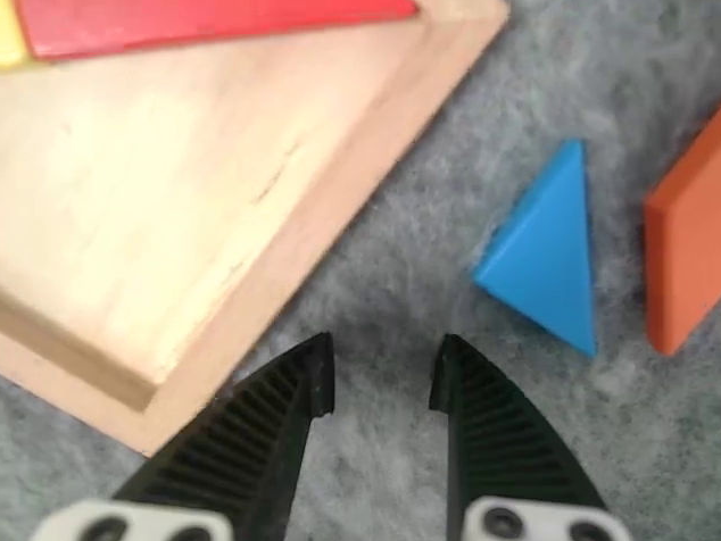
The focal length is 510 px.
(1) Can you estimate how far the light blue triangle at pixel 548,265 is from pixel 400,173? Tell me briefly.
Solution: Going straight from pixel 400,173 to the light blue triangle at pixel 548,265 covers 3.6cm.
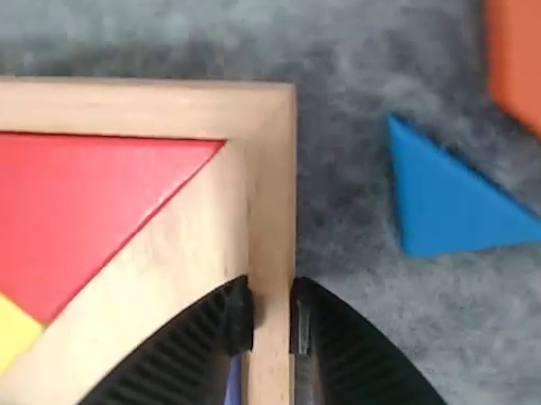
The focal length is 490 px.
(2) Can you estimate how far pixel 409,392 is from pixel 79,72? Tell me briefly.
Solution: Going straight from pixel 79,72 to pixel 409,392 covers 9.7cm.
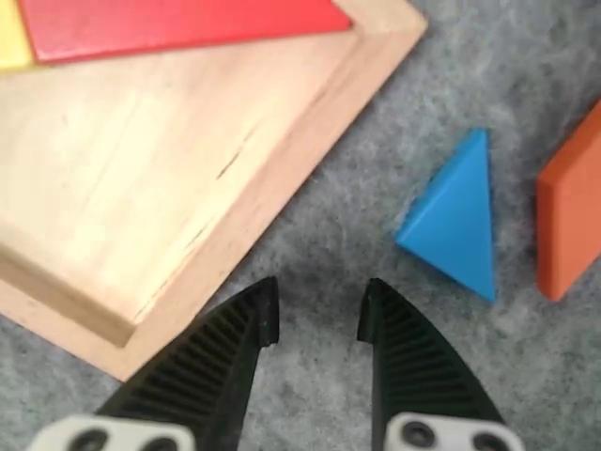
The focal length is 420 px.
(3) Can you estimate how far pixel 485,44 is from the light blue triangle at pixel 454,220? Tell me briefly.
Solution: Going straight from the light blue triangle at pixel 454,220 to pixel 485,44 covers 4.3cm.
